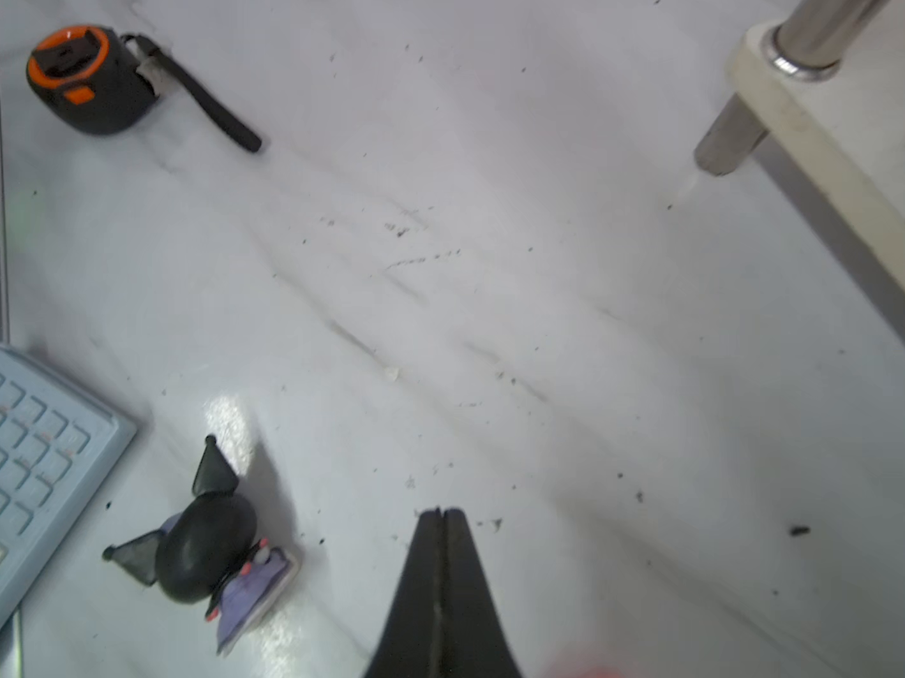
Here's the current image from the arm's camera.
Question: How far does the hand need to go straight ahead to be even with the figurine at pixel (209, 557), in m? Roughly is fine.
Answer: 0.04 m

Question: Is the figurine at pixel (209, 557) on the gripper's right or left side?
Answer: Left

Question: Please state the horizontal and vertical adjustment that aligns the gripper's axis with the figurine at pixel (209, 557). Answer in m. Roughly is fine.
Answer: 0.08 m to the left, 0.06 m down

